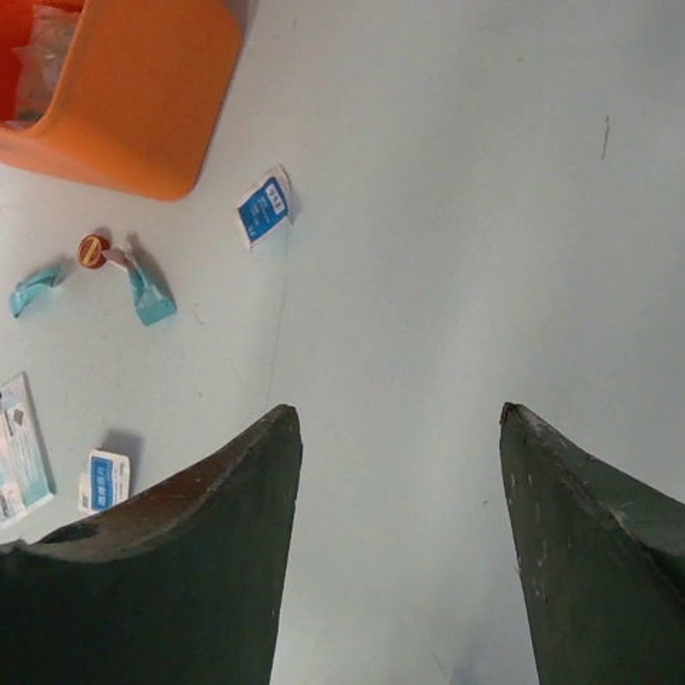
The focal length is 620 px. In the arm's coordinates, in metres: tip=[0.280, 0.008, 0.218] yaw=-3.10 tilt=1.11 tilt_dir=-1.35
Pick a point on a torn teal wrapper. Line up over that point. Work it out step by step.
Torn teal wrapper: at (46, 278)
Where the gripper would land: (529, 443)
Error right in the picture ≈ -0.363 m
Error up in the picture ≈ 0.129 m
Picture right, in the arm's axes = (cos(yaw), sin(yaw)) = (cos(-3.10), sin(-3.10)) = (-0.999, -0.042)
Picture up, in the arm's axes = (-sin(yaw), cos(yaw)) = (0.042, -0.999)
Move = error right × picture right + error up × picture up = -0.363 × (-0.999, -0.042) + 0.129 × (0.042, -0.999) = (0.368, -0.114) m
New position = tip + move = (0.280, 0.008) + (0.368, -0.114) = (0.648, -0.106) m
Length of the move = √(0.368² + (-0.114)²) = 0.385 m
Lined up already (within 0.02 m)? 0.385 ≥ 0.02, so no
